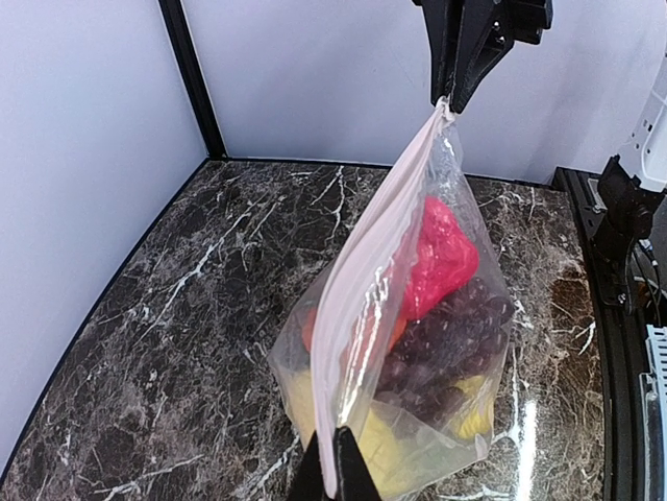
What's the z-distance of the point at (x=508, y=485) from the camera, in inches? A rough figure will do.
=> 10 in
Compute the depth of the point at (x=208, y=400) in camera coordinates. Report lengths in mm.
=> 369 mm
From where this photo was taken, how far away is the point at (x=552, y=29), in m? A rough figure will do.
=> 0.40 m
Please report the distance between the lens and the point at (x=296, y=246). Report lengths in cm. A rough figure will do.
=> 51 cm
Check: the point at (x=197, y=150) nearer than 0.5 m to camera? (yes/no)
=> No
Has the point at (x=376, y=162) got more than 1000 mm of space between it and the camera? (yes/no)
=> No
